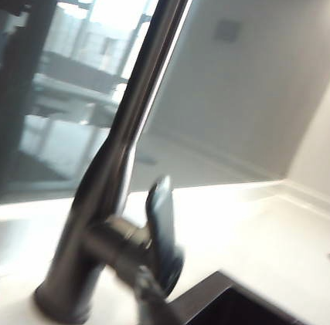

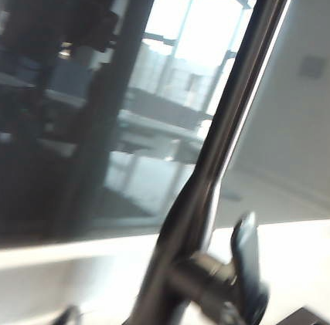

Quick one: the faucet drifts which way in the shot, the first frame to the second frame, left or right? Right
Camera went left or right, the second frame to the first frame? Right
